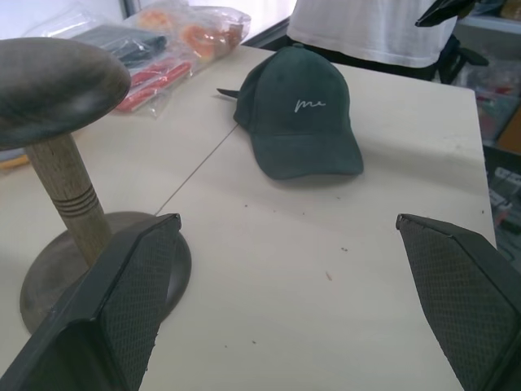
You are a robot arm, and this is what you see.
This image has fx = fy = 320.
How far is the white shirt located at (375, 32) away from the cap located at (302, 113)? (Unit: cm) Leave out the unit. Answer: 46.4
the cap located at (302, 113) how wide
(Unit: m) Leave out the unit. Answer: 0.167
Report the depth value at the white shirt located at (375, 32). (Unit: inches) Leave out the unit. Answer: 29.6
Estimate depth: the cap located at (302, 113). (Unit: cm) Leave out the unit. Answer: 44.8
